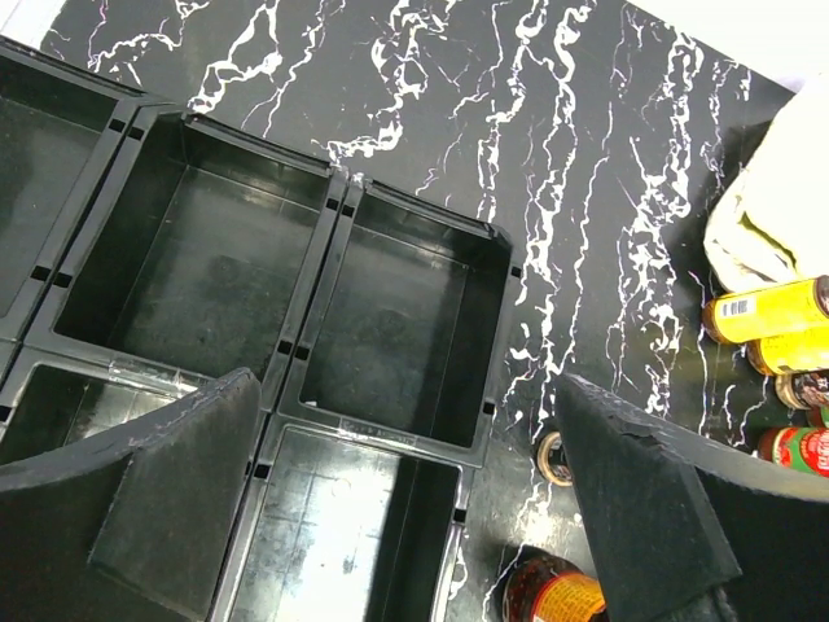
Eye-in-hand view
[request] how much further forward from the jaw tips to the black tray at <191, 266>
I need it in inches. Tell me briefly.
[reply] 6.4in or so.
[request] Tell me the sideways distance I'd have to cover to line up with the black tray at <191, 266>. I need it in inches. Tell me briefly.
[reply] About 6.0in to the left, I think.
